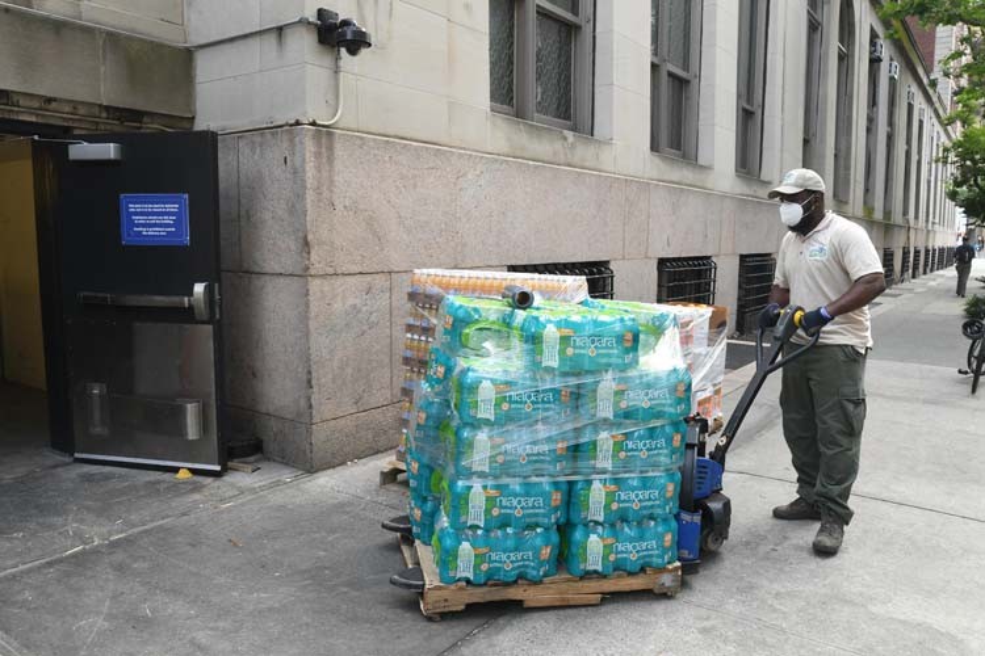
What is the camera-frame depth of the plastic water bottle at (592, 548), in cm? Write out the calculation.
Edges: (589, 525), (589, 575)
Physical size across the line of sight ≈ 23.5 cm
Size in pixels = 575 - 525 = 50 px
Focal length ≈ 770 px
Depth = focal length * physical size / size in pixels = 770 * 23.5 / 50 = 361.9 cm
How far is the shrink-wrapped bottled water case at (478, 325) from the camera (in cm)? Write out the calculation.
Edges: (436, 325), (521, 325)
Physical size across the line of sight ≈ 38.4 cm
Size in pixels = 521 - 436 = 85 px
Depth = focal length * physical size / size in pixels = 770 * 38.4 / 85 = 347.9 cm
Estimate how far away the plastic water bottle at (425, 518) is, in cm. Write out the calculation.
Edges: (423, 494), (424, 543)
Physical size across the line of sight ≈ 24.5 cm
Size in pixels = sqrt((424 - 423)^2 + (543 - 494)^2) = 49 px
Depth = focal length * physical size / size in pixels = 770 * 24.5 / 49 = 385.0 cm
